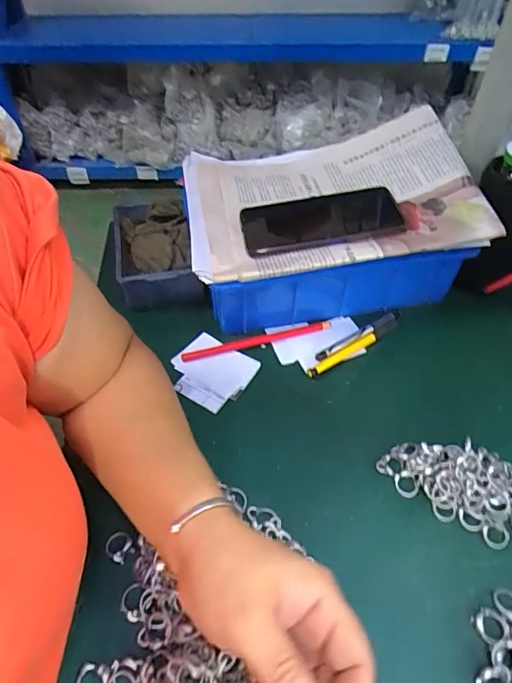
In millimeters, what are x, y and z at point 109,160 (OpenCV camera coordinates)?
(-725, -894, 2254)

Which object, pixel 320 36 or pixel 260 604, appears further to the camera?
pixel 320 36

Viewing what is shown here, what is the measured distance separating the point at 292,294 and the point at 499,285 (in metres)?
0.23

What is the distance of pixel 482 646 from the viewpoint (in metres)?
0.32

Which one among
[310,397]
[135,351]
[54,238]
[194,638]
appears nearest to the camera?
[54,238]

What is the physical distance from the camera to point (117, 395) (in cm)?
32.1

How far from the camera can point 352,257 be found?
0.43 meters

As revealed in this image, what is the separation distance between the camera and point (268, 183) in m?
0.55

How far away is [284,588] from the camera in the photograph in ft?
0.73

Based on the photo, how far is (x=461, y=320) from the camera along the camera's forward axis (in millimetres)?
537

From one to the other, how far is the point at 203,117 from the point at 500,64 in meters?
2.17

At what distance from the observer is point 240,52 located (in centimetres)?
224.2

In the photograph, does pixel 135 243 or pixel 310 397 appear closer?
pixel 310 397

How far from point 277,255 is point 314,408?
0.15 meters

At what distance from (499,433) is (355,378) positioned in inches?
5.65

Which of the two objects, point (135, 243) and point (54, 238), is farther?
point (135, 243)

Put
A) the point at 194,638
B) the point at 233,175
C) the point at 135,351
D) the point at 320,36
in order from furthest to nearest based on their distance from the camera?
the point at 320,36
the point at 233,175
the point at 135,351
the point at 194,638

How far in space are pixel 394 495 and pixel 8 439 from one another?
1.008ft

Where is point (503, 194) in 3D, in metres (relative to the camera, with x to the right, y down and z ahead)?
(0.248, -0.148, 0.458)

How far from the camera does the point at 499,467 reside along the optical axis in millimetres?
387

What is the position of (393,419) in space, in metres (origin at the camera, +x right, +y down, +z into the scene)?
(0.133, 0.076, 0.442)

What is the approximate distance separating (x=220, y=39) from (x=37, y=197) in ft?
8.37

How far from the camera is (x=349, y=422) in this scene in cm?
43.5
